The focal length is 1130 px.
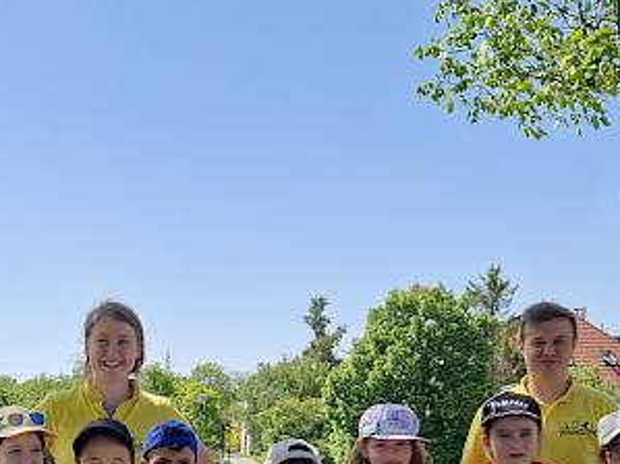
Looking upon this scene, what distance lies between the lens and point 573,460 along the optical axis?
17.3ft

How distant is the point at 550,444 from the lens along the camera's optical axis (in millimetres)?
5299

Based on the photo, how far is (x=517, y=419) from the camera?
193 inches

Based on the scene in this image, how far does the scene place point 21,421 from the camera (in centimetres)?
473

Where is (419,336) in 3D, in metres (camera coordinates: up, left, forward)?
(-3.79, -3.85, 41.45)

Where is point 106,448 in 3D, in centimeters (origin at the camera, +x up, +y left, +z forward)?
(-82, 77, 420)

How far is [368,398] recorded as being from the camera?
1627 inches

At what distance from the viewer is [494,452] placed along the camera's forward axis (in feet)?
16.4

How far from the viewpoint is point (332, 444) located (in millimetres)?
42048

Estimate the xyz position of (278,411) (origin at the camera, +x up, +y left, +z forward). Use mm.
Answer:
(-9339, 1672, 58847)

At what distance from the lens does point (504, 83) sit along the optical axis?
11.5m

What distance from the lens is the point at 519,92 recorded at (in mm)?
11387
